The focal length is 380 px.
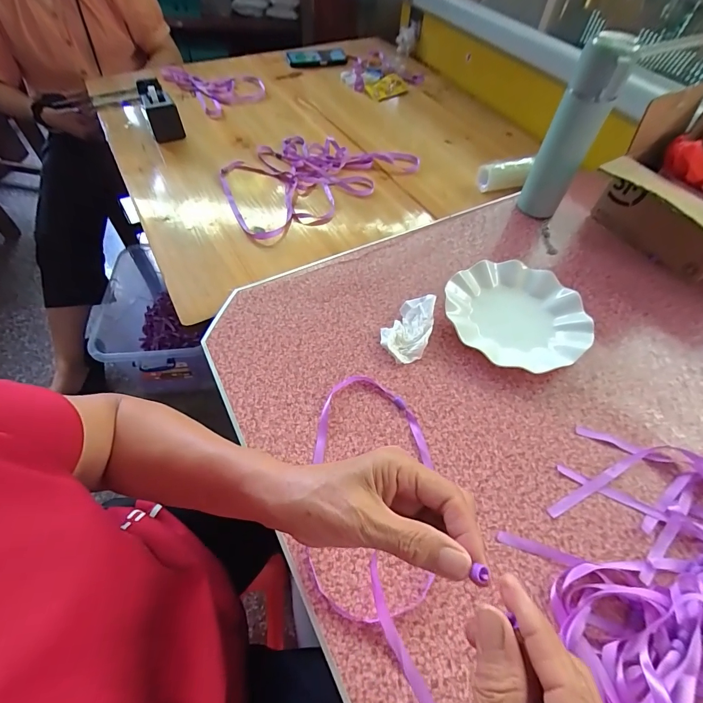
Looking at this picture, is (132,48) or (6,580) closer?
(6,580)

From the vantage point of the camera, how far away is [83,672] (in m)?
0.198

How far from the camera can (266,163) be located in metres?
0.768

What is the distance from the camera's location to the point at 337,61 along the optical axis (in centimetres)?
102.3

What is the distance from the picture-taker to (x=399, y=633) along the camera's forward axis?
12.55 inches

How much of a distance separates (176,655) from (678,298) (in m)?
0.730

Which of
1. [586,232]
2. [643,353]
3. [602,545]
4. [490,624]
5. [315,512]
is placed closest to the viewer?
[490,624]

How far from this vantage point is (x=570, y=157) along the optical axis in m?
0.564

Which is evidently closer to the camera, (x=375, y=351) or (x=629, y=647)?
(x=629, y=647)

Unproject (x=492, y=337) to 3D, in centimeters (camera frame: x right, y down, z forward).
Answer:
(18.5, -1.8, 49.2)

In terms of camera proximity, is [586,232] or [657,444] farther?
[586,232]

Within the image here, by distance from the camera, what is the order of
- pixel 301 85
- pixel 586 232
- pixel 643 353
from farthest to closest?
pixel 301 85 → pixel 586 232 → pixel 643 353

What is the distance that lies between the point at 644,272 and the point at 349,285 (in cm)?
45.1

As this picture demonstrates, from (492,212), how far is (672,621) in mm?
571

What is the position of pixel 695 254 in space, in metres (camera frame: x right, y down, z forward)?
(0.485, -0.137, 0.530)

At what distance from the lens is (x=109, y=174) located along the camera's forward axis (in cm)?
115.9

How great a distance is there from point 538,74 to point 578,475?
1245 mm

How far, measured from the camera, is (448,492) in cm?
22.6

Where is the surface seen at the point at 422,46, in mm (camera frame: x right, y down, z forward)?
(191, -819, 1010)

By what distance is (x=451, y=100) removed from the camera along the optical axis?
3.206 feet

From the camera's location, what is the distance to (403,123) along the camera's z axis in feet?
3.203

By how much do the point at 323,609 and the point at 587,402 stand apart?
36.8 cm
